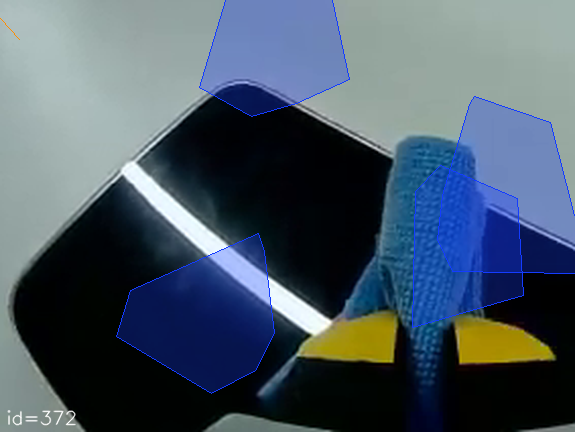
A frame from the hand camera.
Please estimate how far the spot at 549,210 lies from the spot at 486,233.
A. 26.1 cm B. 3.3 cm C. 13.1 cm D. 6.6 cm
B. 3.3 cm
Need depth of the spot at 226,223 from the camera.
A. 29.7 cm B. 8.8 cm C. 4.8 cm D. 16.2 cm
D. 16.2 cm
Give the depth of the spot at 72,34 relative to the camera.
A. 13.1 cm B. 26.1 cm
B. 26.1 cm
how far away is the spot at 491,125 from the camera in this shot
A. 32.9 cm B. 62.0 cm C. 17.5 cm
C. 17.5 cm
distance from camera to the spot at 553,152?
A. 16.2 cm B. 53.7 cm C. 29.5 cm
A. 16.2 cm
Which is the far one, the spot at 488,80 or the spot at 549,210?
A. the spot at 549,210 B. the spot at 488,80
B. the spot at 488,80
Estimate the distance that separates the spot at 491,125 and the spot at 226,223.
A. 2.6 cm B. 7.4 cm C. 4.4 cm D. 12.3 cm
D. 12.3 cm
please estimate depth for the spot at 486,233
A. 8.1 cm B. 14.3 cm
B. 14.3 cm
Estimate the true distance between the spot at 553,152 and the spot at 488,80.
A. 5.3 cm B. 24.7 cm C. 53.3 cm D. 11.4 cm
A. 5.3 cm
